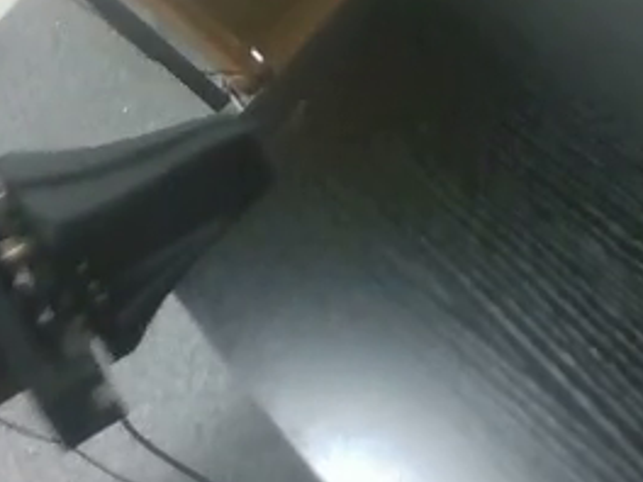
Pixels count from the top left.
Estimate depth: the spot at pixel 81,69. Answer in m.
2.72 metres
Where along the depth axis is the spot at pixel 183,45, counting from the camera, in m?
2.26 metres
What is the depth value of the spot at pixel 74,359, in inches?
16 inches
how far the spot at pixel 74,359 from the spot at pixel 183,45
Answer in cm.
190 centimetres
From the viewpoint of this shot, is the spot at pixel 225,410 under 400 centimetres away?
yes
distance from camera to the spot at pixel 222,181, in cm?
44 centimetres
